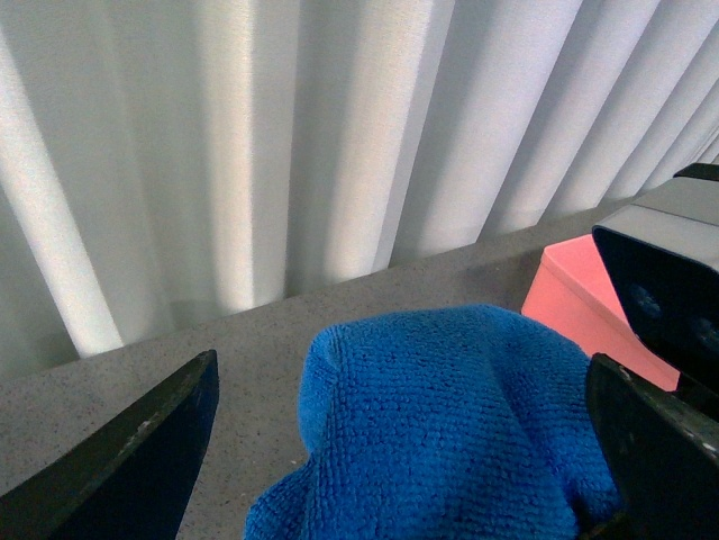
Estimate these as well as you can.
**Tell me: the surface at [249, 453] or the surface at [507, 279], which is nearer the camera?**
surface at [249, 453]

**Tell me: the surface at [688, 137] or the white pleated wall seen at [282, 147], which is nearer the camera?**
white pleated wall seen at [282, 147]

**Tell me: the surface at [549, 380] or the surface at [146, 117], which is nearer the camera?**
surface at [549, 380]

